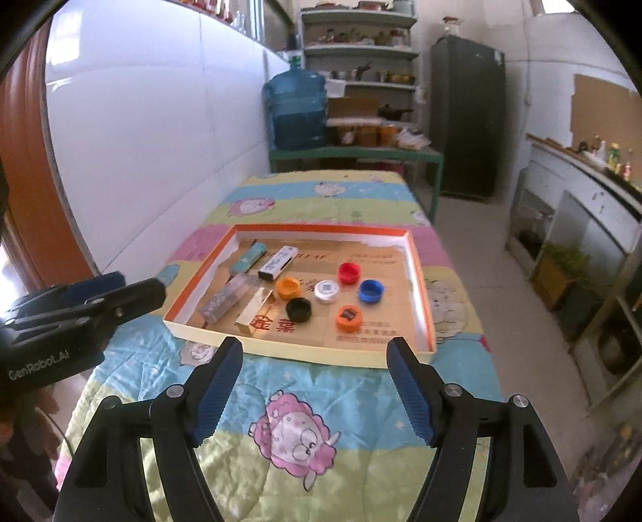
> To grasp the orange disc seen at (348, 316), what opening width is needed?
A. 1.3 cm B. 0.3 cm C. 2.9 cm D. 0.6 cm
C. 2.9 cm
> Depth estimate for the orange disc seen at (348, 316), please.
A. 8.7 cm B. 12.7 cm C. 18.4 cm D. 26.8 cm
D. 26.8 cm
